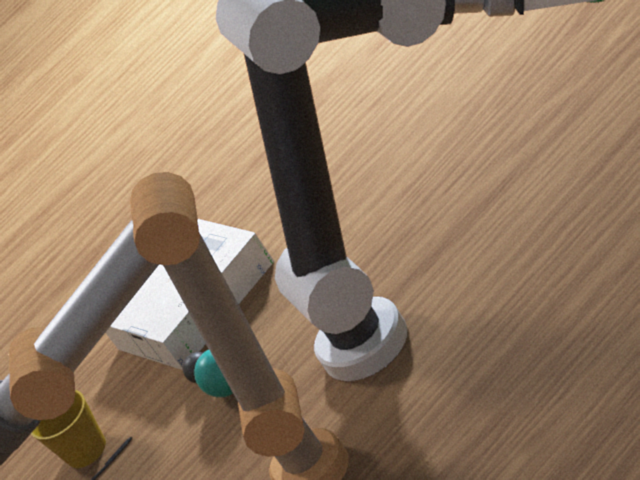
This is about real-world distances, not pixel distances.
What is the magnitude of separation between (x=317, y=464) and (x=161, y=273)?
0.519 m

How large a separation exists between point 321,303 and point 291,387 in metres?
0.130

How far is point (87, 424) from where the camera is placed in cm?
308.1

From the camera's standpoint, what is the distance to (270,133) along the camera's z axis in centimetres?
279.6

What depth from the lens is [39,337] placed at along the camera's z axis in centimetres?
264.7

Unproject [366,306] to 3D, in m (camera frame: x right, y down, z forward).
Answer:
(0.059, 0.084, 2.918)

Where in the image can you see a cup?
(73, 434)

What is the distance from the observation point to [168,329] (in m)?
3.141

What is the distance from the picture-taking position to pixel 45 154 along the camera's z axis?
12.313 ft

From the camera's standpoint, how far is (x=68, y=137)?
3.757 meters

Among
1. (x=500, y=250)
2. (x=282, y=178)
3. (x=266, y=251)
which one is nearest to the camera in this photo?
(x=282, y=178)

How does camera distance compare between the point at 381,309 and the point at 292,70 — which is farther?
the point at 381,309

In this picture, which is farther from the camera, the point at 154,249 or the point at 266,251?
the point at 266,251

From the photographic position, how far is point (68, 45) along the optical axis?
156.67 inches

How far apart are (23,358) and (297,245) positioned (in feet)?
1.355

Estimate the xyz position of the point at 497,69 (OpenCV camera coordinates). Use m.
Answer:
(0.255, -0.245, 3.314)

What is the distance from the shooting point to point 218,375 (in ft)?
9.936

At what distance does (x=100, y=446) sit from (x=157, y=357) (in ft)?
0.512
